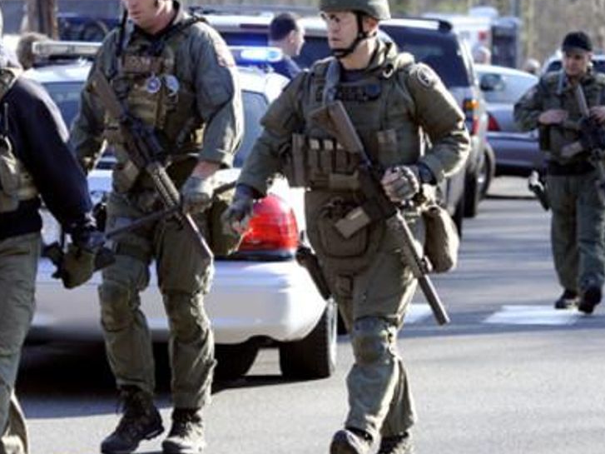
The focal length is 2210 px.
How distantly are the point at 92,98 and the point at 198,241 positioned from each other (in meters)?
0.75

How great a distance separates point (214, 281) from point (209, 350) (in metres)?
1.17

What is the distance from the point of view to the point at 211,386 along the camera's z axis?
10608 millimetres

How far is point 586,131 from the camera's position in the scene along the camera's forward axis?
13754mm

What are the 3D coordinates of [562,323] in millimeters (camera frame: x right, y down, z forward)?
(1606, 596, 13608)

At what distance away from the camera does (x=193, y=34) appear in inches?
346

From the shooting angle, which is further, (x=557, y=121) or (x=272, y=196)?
(x=557, y=121)

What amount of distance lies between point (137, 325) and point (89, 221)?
3.56 ft

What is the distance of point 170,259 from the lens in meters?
8.77

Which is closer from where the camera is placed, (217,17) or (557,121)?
(557,121)

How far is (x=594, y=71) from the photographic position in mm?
14581

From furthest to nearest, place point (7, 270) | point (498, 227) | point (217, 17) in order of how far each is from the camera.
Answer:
point (498, 227), point (217, 17), point (7, 270)

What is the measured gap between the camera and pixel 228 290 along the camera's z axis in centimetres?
1005

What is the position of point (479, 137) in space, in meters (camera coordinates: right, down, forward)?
(1.76, -0.89, 21.97)

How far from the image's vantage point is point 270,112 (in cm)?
862

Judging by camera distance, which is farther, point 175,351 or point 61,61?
point 61,61

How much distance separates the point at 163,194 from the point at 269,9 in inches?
584

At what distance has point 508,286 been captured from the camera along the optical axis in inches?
630

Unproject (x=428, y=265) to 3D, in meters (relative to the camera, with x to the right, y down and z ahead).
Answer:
(0.49, 0.15, 8.49)

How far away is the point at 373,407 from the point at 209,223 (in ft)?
4.48

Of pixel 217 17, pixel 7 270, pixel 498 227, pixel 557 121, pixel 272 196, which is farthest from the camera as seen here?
pixel 498 227

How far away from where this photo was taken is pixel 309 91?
8473mm

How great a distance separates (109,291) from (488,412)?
211 centimetres
